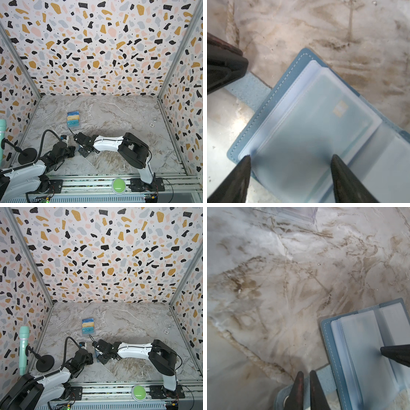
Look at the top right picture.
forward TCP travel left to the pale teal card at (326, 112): 1.6 centimetres
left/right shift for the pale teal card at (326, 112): 2.6 centimetres to the right
